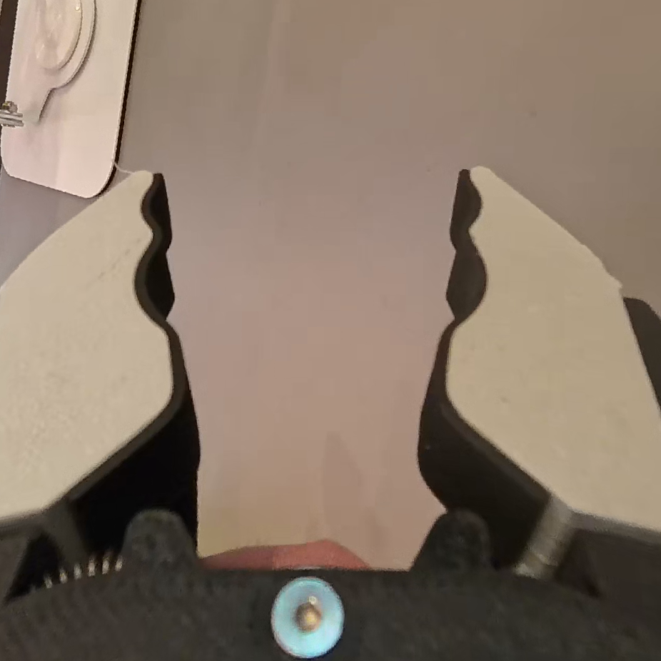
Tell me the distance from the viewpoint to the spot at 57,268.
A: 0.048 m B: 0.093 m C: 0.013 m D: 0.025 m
B: 0.093 m
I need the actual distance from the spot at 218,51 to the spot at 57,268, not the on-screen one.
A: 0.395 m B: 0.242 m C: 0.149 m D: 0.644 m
B: 0.242 m
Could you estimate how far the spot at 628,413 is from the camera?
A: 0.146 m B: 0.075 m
B: 0.075 m
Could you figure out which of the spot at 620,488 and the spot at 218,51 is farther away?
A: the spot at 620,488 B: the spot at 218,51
B: the spot at 218,51
